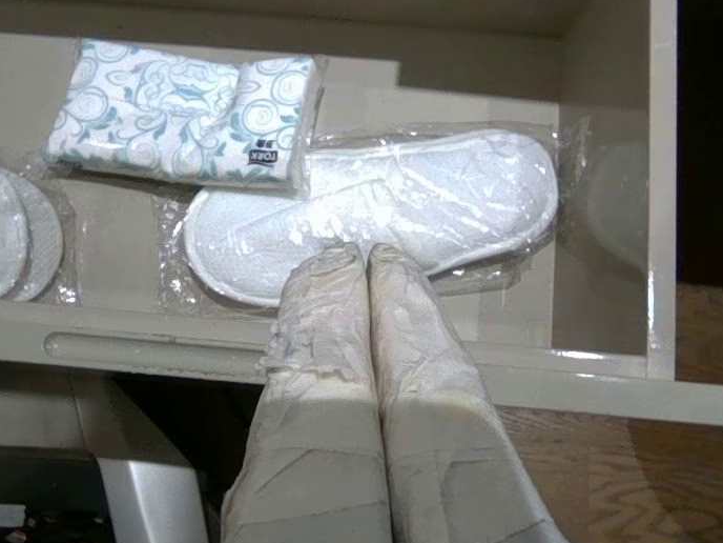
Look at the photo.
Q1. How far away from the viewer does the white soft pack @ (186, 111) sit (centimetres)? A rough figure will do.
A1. 50

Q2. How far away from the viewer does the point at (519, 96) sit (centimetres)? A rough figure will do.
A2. 56

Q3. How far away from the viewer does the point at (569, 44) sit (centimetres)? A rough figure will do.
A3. 55

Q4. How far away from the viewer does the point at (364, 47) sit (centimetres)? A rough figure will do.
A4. 56

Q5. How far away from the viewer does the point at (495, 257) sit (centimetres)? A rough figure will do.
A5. 51

